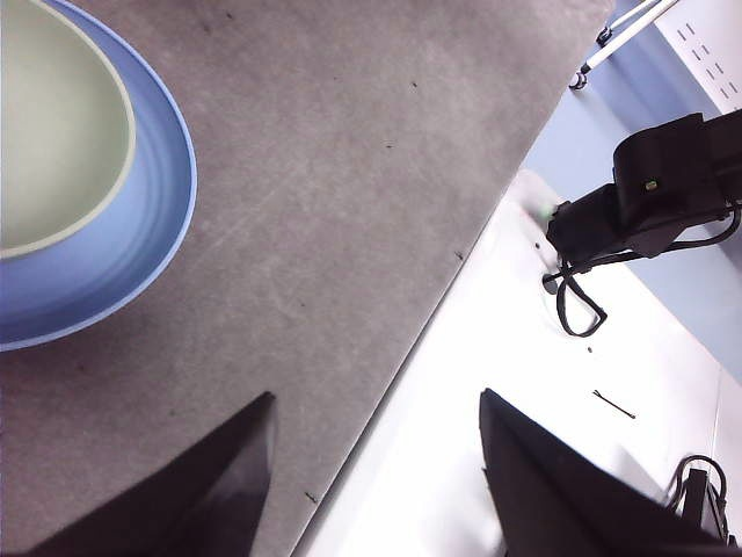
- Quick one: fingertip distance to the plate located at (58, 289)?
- 18.1 cm
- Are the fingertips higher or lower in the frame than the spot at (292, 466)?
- higher
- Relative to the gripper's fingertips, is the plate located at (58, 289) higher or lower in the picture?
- higher
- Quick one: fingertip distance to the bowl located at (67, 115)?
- 23.3 cm
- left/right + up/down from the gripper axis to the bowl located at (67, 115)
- left by 15.4 cm, then up by 5.5 cm
